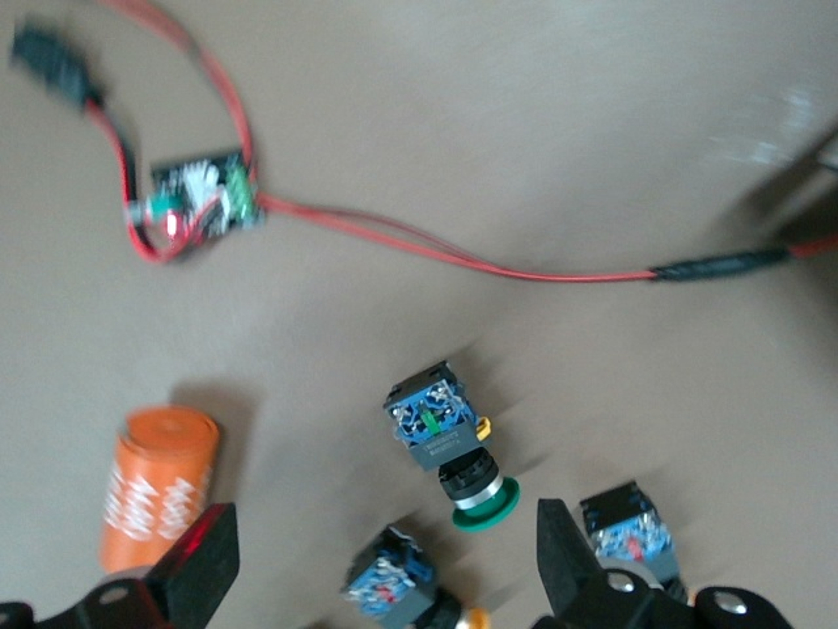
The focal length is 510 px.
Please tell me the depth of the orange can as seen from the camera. 24.3 cm.
